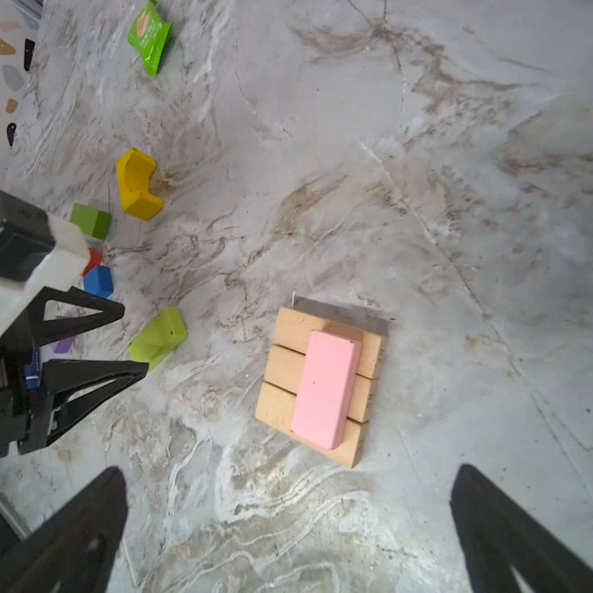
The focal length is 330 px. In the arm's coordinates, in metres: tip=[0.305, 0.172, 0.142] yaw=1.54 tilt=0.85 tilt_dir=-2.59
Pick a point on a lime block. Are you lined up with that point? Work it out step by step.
Lime block: pixel (159, 336)
Going straight down, the gripper lands at: (397, 422)
Gap right in the picture ≈ -0.199 m
Gap up in the picture ≈ 0.057 m
Picture right, in the arm's axes = (cos(yaw), sin(yaw)) = (cos(1.54), sin(1.54)) = (0.031, 1.000)
Picture up, in the arm's axes = (-sin(yaw), cos(yaw)) = (-1.000, 0.031)
Move = gap right × picture right + gap up × picture up = -0.199 × (0.031, 1.000) + 0.057 × (-1.000, 0.031) = (-0.063, -0.197) m
Target = tip + move = (0.305, 0.172) + (-0.063, -0.197) = (0.242, -0.025) m
Distance to move = √((-0.063)² + (-0.197)²) = 0.207 m
Lined up (within 0.02 m)? 0.207 ≥ 0.02, so no
